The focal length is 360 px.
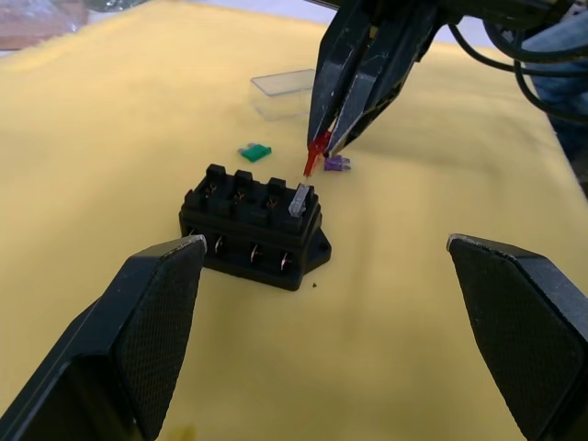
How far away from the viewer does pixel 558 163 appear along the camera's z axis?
0.852 ft

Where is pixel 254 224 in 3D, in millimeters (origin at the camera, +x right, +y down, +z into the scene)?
(-18, 3, 163)

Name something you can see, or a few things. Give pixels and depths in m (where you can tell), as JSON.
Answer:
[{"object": "small green blade fuse", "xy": [254, 151], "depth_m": 0.252}, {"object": "small purple blade fuse", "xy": [338, 165], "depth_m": 0.243}, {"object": "small transparent rectangular cover", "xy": [281, 89]}, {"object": "small grey blade fuse", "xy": [299, 198], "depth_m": 0.165}]

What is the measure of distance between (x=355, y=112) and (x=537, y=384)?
0.091 meters

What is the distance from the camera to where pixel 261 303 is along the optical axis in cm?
16.6

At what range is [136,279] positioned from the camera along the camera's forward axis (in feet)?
0.228

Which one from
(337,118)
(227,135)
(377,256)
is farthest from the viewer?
(227,135)

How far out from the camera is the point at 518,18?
0.132 m

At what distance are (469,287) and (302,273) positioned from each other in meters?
0.090

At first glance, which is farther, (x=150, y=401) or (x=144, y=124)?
(x=144, y=124)

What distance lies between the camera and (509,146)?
0.275m

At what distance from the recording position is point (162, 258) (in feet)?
0.251

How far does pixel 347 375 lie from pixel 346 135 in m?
0.091

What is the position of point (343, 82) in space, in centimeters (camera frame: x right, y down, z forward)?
(1.8, -4.9, 13.1)

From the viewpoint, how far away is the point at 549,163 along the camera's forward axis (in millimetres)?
258

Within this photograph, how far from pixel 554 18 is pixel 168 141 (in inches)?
8.97

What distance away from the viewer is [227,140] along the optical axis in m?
0.268

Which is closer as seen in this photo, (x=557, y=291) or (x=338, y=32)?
(x=557, y=291)
